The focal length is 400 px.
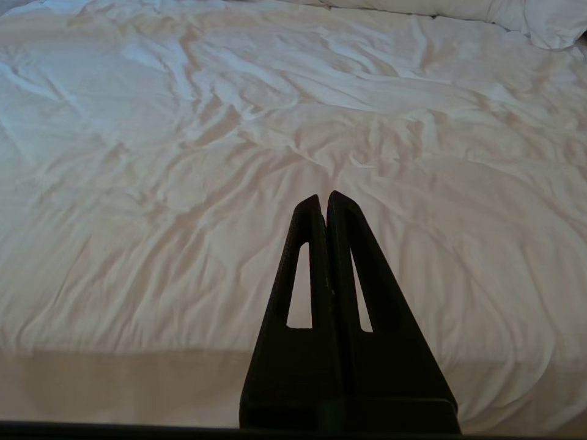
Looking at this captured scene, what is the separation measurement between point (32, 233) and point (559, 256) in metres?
0.597

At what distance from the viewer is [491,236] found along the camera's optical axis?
1.553ft

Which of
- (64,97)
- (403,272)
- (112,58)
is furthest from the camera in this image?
(112,58)

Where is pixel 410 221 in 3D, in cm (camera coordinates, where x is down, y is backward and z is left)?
(0.2, -48.8, -14.3)

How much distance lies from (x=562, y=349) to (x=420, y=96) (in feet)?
1.652

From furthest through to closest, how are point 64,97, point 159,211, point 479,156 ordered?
point 64,97, point 479,156, point 159,211

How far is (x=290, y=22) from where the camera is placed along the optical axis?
102.7 cm

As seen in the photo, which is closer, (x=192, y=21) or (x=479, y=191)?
(x=479, y=191)

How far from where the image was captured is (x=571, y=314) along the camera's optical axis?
40.5 cm

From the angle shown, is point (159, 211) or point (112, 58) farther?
point (112, 58)

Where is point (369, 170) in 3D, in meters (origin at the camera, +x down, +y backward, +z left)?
(-0.069, -0.566, -0.107)

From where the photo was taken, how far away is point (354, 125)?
654 millimetres

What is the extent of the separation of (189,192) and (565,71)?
2.849 ft

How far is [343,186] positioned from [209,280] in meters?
0.224

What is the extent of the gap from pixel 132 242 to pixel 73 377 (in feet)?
0.499

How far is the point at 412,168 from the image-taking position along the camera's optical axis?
57.1 cm

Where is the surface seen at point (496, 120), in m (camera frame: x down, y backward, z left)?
(-0.170, -0.684, -0.347)

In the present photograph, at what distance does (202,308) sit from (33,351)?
0.173 metres

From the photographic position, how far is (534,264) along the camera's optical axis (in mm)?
444

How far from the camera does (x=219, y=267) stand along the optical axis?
427 mm

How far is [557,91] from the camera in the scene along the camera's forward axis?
0.788 metres

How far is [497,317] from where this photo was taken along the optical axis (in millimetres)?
406

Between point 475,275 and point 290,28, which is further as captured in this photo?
point 290,28
